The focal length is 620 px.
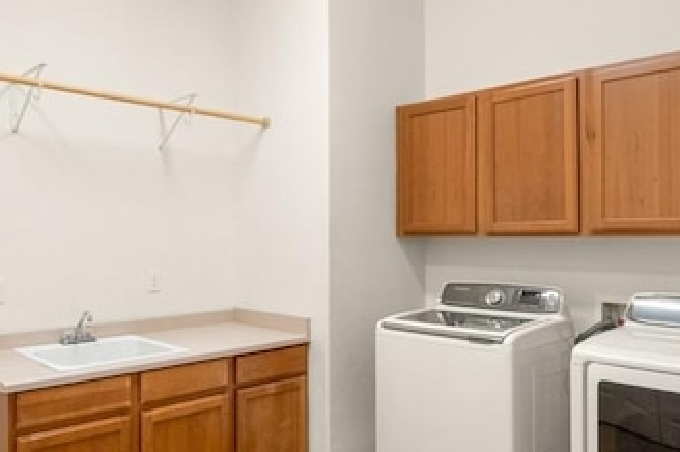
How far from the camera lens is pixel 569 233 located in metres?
2.95

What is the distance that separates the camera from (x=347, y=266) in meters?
3.24

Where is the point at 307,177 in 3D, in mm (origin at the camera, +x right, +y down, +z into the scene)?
(-183, -252, 3229)

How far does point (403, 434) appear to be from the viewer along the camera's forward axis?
9.41 ft

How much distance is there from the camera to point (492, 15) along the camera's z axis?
11.7 feet

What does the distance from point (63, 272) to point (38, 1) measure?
128 cm

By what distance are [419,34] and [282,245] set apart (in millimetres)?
1523

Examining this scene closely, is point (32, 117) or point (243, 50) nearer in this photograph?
point (32, 117)

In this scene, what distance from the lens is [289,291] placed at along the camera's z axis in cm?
330

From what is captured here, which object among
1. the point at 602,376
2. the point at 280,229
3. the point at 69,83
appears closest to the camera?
the point at 602,376

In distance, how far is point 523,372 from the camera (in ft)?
8.62

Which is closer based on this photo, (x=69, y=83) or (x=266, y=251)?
(x=69, y=83)

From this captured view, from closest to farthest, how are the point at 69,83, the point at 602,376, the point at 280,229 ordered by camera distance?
the point at 602,376, the point at 69,83, the point at 280,229

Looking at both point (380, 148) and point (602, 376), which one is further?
point (380, 148)

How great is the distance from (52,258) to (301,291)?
1269mm

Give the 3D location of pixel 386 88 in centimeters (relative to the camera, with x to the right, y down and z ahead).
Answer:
(23, -76, 352)

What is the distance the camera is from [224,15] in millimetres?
3591

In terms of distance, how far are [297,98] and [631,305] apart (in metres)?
1.81

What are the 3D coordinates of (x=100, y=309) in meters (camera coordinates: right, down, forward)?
(-1.19, 0.42, 2.90)

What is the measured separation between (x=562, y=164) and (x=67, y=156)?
89.8 inches

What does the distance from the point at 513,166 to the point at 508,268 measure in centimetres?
64

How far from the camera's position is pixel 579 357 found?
240cm

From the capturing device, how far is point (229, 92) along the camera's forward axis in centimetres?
359
